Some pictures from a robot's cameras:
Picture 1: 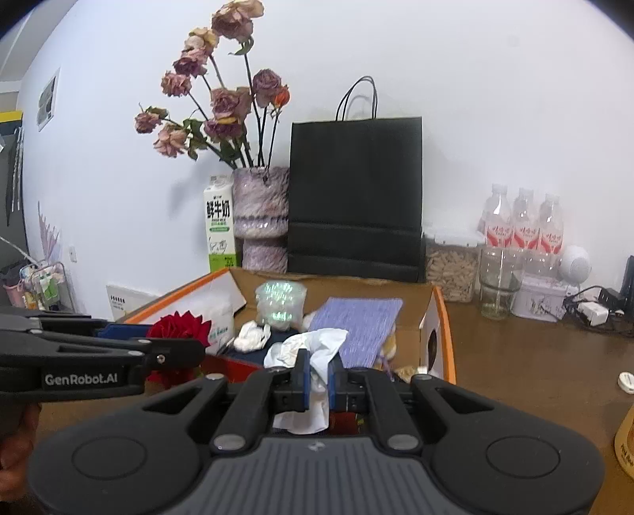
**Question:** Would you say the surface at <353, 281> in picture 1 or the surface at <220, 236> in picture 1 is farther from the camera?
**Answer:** The surface at <220, 236> in picture 1

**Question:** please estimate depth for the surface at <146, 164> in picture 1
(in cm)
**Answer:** About 79.9 cm

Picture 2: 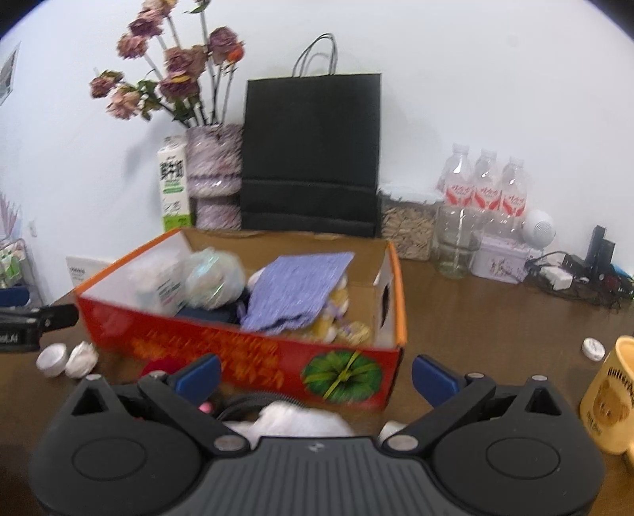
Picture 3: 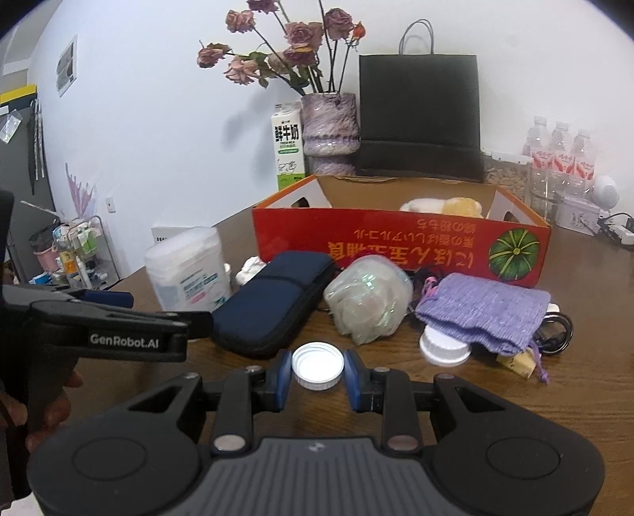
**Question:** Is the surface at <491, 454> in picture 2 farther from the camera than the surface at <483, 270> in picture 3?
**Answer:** No

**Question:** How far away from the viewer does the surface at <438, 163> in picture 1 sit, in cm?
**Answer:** About 52.9 cm

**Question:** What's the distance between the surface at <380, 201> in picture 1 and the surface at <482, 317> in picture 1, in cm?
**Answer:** About 26.8 cm

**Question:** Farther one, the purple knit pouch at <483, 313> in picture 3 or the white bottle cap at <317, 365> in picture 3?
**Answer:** The purple knit pouch

